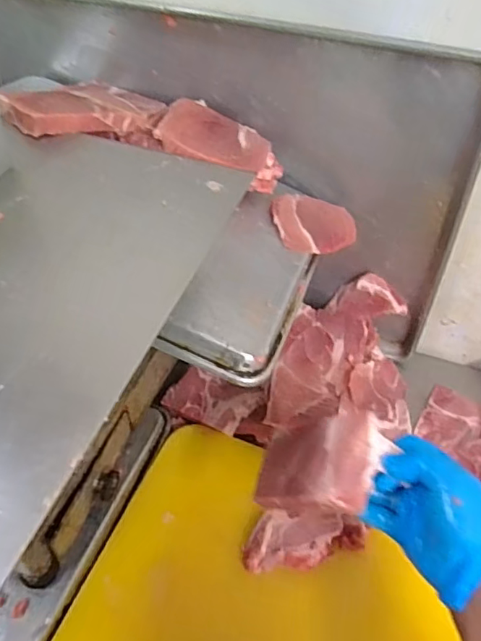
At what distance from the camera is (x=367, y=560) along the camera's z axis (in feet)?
1.864

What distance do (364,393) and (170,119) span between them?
1.322 feet

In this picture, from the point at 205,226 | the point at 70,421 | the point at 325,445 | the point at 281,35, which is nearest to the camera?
the point at 70,421

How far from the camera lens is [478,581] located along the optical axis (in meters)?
0.383

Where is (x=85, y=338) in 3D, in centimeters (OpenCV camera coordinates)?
(-9.9, 1.1, 34.9)

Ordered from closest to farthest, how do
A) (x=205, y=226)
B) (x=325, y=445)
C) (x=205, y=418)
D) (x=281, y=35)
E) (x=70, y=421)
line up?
(x=70, y=421), (x=205, y=226), (x=325, y=445), (x=281, y=35), (x=205, y=418)

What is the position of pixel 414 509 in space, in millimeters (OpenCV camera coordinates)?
(143, 154, 441)

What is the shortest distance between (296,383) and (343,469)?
0.236 metres

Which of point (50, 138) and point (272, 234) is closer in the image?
point (50, 138)

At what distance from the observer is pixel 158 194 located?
1.498 feet

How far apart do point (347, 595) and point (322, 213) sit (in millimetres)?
411

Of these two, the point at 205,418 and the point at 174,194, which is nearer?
the point at 174,194

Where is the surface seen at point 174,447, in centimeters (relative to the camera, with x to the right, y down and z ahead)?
(-8.1, 15.8, 68.7)

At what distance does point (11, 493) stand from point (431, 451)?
0.327m

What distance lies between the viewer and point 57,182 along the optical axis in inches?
18.43

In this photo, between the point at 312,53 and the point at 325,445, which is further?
the point at 312,53

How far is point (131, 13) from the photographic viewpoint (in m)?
0.606

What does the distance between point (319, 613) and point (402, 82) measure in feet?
1.831

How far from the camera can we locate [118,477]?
0.632 metres

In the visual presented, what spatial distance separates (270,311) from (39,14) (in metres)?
0.475

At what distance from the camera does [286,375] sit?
27.06 inches

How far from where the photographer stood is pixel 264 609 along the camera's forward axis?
0.567 metres

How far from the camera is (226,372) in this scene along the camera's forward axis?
0.464 metres
